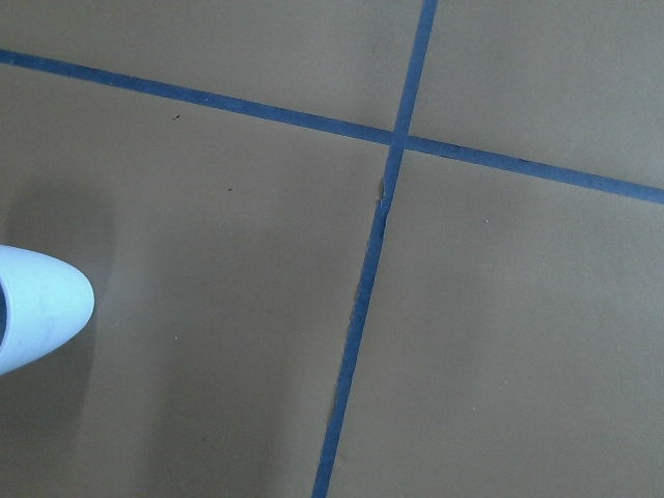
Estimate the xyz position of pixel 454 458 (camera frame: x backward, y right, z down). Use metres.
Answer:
(-0.335, 0.085, 0.147)

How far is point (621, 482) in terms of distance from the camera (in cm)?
33.3

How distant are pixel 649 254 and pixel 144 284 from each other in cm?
35.9

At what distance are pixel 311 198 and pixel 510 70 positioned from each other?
0.170 metres

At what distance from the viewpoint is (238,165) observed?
0.345 m

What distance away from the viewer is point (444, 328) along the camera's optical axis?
33.8cm

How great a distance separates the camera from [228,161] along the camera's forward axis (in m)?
0.345

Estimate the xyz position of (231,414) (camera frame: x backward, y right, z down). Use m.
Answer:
(-0.339, -0.072, 0.118)

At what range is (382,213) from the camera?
0.342 m

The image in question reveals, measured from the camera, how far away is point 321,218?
0.342 metres

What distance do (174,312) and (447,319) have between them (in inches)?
7.62

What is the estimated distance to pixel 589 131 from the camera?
1.120ft

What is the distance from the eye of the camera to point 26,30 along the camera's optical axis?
351mm

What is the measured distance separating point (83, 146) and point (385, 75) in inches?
8.82

